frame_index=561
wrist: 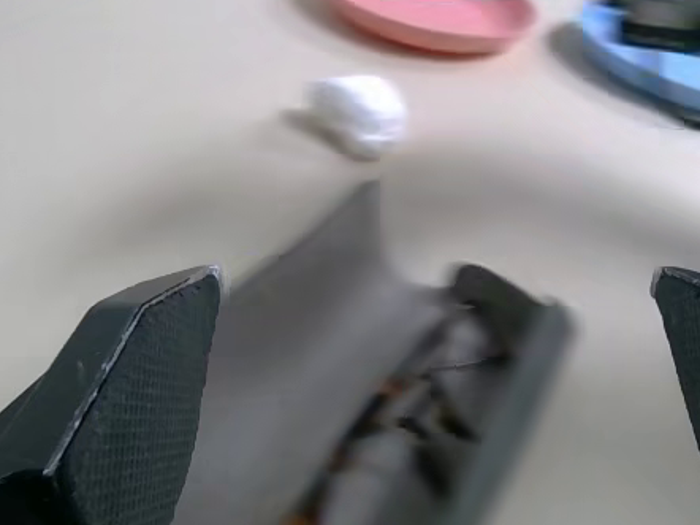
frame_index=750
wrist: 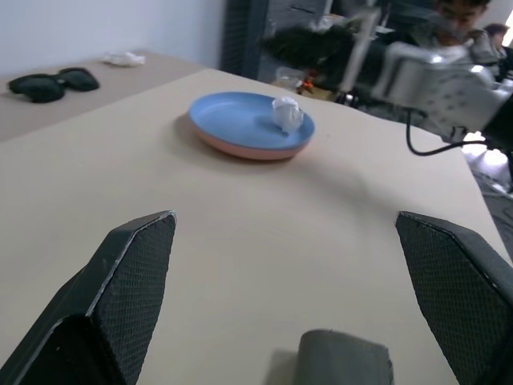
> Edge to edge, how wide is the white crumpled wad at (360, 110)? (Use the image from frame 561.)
2.3 inches wide.
